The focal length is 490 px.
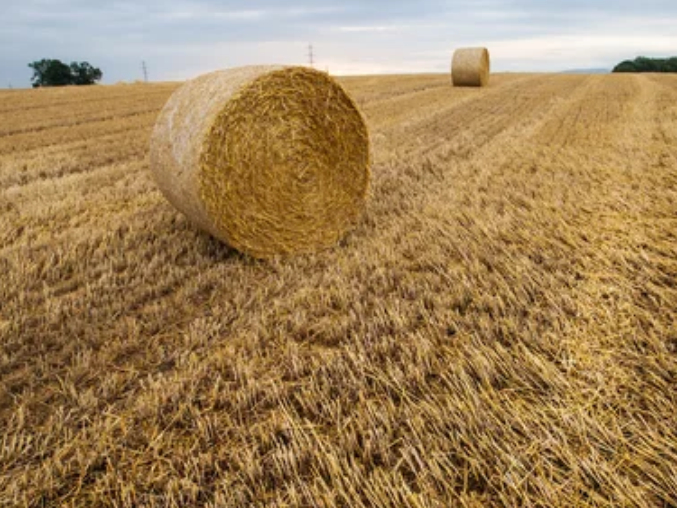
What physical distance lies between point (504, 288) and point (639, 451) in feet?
5.49

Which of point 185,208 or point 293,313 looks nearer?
point 293,313

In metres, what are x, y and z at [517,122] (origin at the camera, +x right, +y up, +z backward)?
(4.50, 3.28, -11.97)

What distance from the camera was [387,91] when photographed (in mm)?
21653

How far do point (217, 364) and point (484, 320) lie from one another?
1652 millimetres

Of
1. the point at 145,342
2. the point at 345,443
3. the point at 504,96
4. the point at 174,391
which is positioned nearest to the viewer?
the point at 345,443

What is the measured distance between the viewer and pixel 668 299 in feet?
9.87

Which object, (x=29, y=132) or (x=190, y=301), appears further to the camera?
(x=29, y=132)

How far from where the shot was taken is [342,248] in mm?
4872

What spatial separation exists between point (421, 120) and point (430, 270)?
31.3ft

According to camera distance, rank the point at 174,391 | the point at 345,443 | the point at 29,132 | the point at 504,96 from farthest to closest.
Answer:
the point at 504,96
the point at 29,132
the point at 174,391
the point at 345,443

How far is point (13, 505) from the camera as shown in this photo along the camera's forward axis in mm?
2011

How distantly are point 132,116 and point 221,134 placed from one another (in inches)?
484

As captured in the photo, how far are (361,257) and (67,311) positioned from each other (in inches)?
89.3

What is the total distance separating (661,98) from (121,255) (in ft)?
59.5

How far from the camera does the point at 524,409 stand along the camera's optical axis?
222 cm

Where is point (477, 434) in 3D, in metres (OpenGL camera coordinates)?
(0.63, -0.81, -2.08)

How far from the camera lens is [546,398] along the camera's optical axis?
2267 mm

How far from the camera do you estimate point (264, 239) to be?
185 inches

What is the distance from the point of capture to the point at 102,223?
555 centimetres

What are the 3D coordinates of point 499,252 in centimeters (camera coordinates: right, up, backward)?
(142, 1, -416)

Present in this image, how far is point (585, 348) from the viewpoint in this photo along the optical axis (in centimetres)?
263
